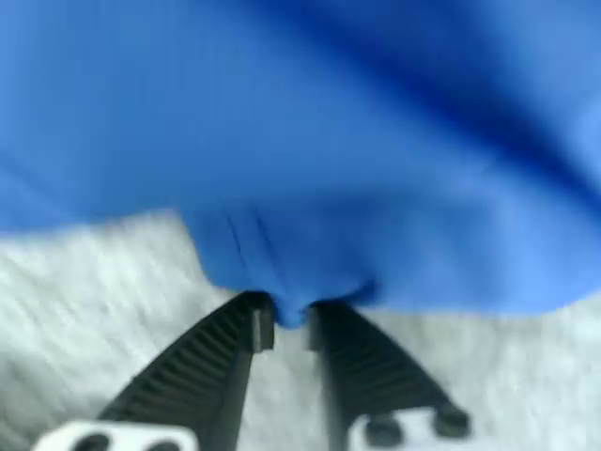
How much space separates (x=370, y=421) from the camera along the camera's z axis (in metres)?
0.078

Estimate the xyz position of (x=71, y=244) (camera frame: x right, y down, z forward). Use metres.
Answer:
(-0.059, 0.005, 0.110)

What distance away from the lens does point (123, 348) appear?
12.8cm

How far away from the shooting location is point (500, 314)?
0.122m

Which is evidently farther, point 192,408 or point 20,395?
point 20,395

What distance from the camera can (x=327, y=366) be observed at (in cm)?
9.6

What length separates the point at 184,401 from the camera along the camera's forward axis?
8.5 cm

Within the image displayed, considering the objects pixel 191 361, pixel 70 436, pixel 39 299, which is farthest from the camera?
pixel 39 299

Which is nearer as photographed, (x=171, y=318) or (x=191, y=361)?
(x=191, y=361)

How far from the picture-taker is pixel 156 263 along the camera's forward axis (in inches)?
4.47

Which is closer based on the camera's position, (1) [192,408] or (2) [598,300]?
(1) [192,408]

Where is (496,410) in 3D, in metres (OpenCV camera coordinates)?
(0.068, 0.063, 0.147)

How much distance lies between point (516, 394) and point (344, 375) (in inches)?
3.34

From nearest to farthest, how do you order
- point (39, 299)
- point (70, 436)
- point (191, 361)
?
point (70, 436)
point (191, 361)
point (39, 299)

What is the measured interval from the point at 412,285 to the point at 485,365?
0.041 m

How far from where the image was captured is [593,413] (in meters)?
0.150

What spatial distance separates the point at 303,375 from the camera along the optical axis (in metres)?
0.136

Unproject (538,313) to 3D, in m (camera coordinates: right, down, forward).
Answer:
(0.069, 0.025, 0.122)

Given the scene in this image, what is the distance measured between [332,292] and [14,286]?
88 mm

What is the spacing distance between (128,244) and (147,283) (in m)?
0.013

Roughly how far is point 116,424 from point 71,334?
2.36 inches

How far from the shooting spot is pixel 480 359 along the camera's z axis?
0.135m
